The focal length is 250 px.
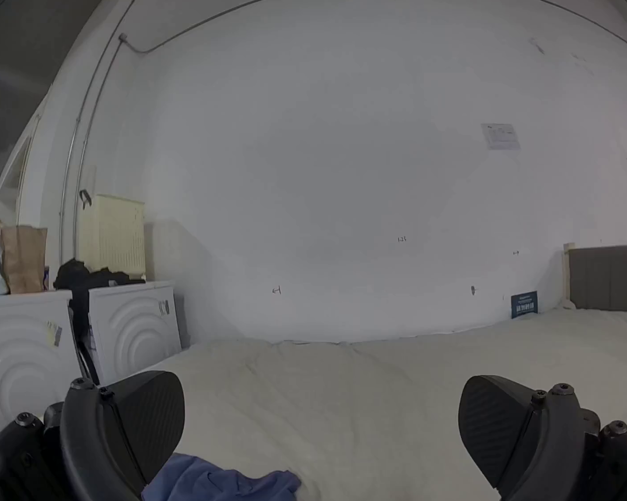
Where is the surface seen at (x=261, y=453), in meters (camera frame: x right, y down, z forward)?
(-0.107, 0.400, 0.388)

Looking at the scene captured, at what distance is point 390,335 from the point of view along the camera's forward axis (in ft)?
3.731

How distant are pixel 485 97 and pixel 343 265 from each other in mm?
1296

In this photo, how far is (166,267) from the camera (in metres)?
1.460

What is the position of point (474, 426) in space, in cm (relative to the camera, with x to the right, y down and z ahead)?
(5.6, 6.3, 6.3)

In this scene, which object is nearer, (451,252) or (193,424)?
(193,424)

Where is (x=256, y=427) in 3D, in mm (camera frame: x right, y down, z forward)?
(-135, 405, 478)

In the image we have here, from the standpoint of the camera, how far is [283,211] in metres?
1.290

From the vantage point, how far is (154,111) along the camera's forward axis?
157.5cm

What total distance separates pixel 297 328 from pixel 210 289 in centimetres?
55.5

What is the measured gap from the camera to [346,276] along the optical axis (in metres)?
1.202

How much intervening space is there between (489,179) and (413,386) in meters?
1.081

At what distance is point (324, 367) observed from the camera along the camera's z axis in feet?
2.711

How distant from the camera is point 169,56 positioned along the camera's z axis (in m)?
1.600

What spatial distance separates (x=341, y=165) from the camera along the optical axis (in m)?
1.233

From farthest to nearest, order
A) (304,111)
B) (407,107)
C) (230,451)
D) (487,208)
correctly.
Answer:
(304,111)
(407,107)
(487,208)
(230,451)

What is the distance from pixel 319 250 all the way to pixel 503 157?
1.125 m

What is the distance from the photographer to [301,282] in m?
1.250

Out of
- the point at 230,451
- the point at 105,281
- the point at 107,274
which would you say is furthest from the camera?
the point at 107,274

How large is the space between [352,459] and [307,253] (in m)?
0.971

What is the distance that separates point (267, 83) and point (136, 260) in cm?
134.4

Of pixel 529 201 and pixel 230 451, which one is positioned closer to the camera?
pixel 230 451

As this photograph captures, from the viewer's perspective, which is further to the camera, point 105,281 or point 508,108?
point 508,108
